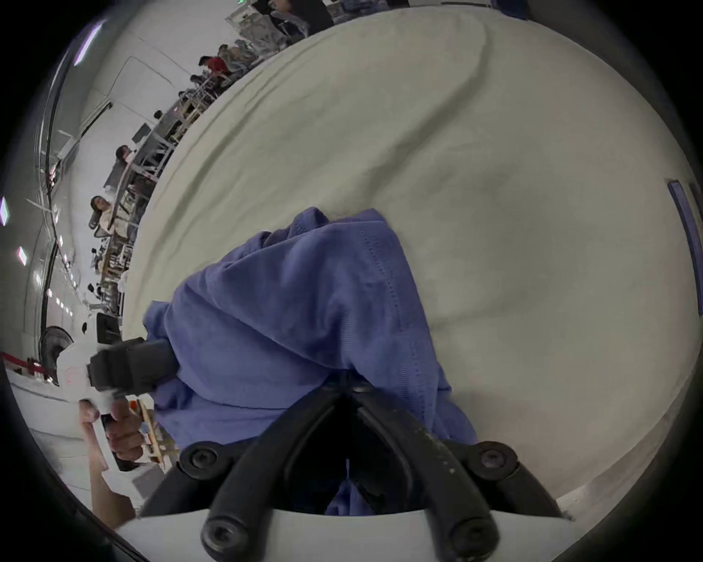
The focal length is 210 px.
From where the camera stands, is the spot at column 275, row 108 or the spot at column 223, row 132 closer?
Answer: The spot at column 275, row 108
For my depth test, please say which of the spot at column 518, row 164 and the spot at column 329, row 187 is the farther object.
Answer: The spot at column 329, row 187
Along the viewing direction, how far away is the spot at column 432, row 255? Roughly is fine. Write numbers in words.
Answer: Eleven centimetres
